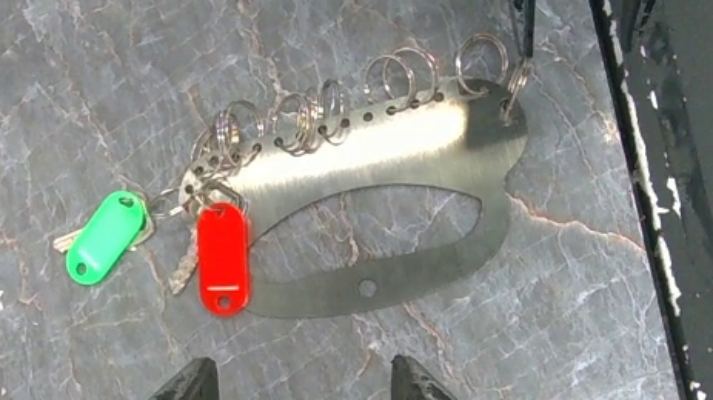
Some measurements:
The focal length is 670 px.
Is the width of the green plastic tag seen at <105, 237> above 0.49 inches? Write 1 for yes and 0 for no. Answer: 1
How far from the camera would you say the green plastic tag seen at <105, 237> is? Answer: 11.9 inches.
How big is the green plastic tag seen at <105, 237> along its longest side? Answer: 2.0 inches.
